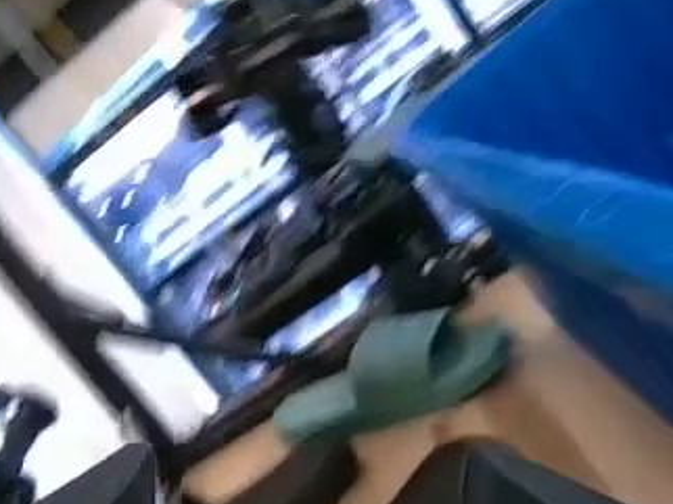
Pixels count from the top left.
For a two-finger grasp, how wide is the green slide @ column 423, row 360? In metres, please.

~0.090 m

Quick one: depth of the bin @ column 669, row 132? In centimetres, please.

~51.2 cm

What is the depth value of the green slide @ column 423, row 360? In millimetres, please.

~566 mm

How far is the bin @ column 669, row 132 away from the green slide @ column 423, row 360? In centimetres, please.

~25.3 cm

